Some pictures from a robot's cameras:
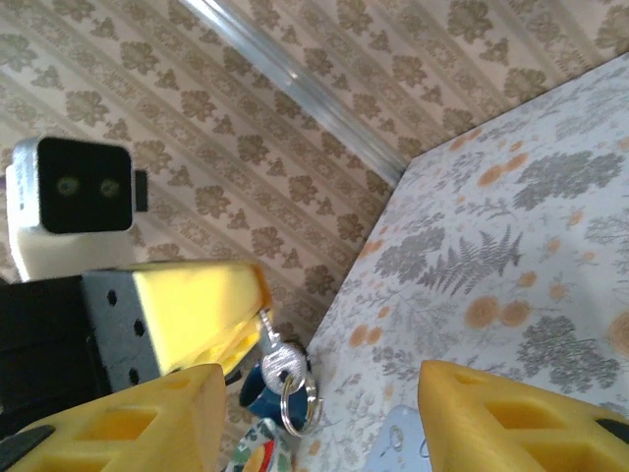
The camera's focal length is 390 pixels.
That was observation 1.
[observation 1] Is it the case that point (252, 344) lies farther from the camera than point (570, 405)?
yes
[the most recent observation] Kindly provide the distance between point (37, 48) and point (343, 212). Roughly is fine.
25 inches
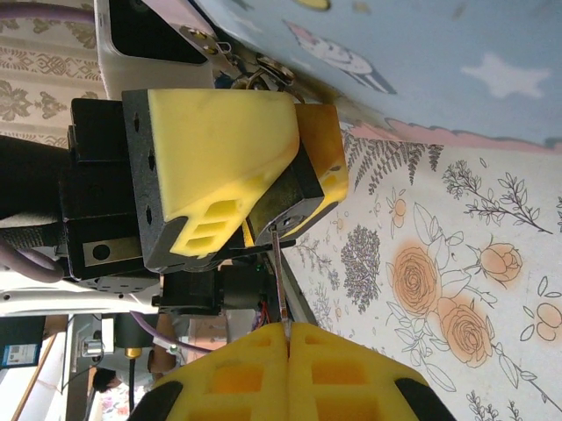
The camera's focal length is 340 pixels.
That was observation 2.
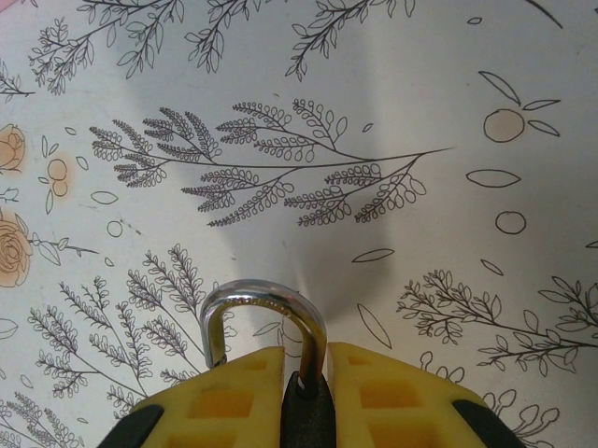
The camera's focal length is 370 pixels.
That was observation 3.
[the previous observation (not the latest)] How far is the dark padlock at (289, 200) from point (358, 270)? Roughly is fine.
7 inches
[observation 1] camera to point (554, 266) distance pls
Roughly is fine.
14 inches
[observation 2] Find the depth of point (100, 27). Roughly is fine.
5 inches
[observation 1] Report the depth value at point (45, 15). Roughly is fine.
26 inches
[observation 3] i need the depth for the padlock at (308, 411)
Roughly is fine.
3 inches
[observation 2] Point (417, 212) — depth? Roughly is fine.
8 inches
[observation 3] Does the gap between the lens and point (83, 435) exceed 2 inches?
yes
